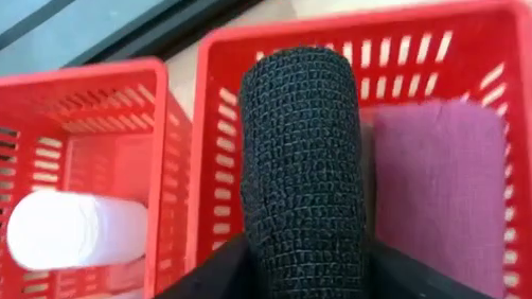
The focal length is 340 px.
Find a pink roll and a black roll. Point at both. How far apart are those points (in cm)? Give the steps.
Pink roll: at (440, 189), depth ≈ 10.6 cm
Black roll: at (302, 178), depth ≈ 8.9 cm
Offset in the image plane ≈ 4.4 cm
Depth offset = 10.6 - 8.9 = 1.7 cm
Total distance = √(offset in the image plane² + depth offset²) = √(4.4² + 1.7²) = 4.7 cm
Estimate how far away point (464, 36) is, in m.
0.11
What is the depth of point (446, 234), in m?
0.10
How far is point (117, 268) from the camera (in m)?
0.19
